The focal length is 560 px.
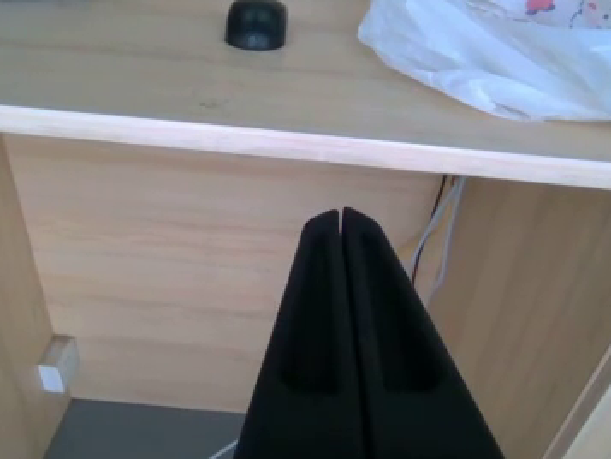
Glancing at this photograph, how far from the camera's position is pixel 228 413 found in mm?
1255

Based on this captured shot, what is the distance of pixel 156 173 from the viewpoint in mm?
909

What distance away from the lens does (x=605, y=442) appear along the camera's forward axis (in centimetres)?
49.1

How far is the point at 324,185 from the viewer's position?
2.973ft

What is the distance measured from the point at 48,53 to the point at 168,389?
0.97 metres

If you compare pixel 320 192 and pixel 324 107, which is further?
pixel 320 192

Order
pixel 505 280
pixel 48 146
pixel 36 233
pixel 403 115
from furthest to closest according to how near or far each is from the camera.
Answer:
pixel 36 233, pixel 48 146, pixel 505 280, pixel 403 115

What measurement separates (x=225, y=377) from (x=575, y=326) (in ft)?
2.83

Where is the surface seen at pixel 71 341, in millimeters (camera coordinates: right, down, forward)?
(-496, 238, 1147)

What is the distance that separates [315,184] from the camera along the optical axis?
2.969 feet

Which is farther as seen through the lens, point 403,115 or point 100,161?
point 100,161

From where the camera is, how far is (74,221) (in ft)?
3.19

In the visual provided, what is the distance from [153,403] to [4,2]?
3.204 ft

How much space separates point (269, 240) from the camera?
97.8 cm

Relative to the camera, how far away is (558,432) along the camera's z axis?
20.36 inches

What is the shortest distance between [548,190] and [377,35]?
261 millimetres

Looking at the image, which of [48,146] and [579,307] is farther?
[48,146]

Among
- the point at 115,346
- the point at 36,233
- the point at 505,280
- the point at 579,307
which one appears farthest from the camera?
the point at 115,346

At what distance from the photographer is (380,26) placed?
17.98 inches

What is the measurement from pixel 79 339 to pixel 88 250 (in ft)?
0.85

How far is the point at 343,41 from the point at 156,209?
0.55 meters

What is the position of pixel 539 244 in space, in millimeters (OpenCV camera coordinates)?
(251, 17, 594)

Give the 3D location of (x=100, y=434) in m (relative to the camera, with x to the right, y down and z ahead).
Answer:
(-0.457, 0.455, 1.197)
